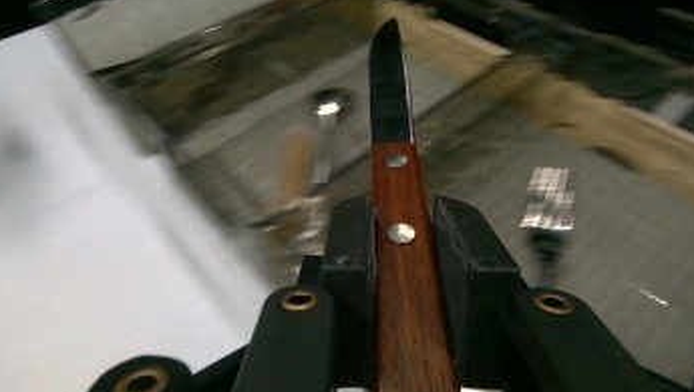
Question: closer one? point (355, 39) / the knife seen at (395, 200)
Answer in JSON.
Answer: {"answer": "knife seen at (395, 200)"}

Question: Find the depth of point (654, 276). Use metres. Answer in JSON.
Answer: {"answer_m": 0.25}

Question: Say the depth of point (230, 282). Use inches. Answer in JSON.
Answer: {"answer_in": 11}

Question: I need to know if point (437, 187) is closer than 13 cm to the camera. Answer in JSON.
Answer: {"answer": false}

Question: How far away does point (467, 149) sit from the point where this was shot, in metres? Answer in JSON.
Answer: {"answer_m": 0.27}

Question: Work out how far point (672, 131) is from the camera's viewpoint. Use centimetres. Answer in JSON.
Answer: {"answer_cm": 28}

